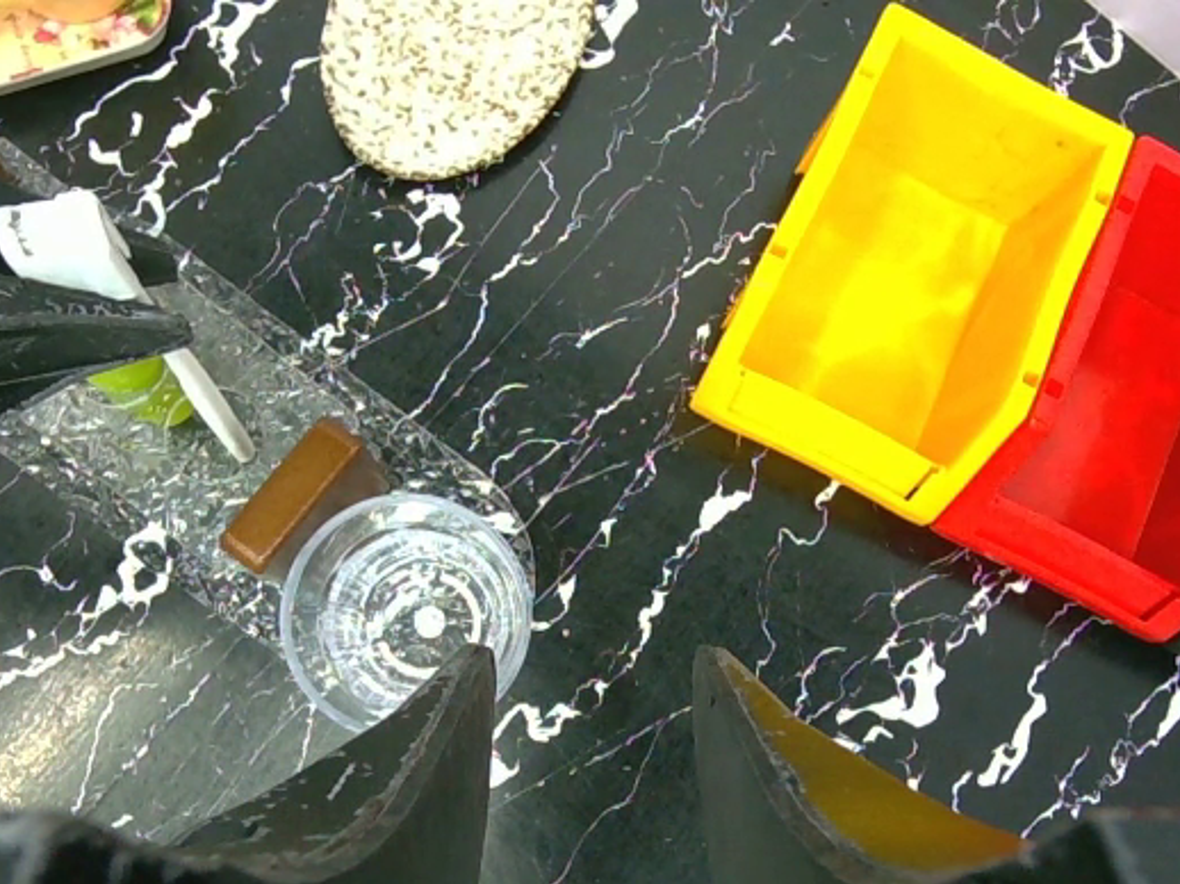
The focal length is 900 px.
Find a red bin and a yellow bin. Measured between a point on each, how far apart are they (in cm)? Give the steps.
Red bin: pixel (1149, 488), depth ~ 43.8 cm
Yellow bin: pixel (885, 347), depth ~ 43.2 cm
Difference across the image ~ 15.0 cm
Depth difference = 43.8 - 43.2 = 0.6 cm
Total distance = sqrt(difference across the image**2 + depth difference**2) = sqrt(15.0**2 + 0.6**2) = 15.0 cm
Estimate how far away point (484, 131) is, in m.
0.416
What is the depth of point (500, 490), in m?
0.400
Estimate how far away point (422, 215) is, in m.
0.414
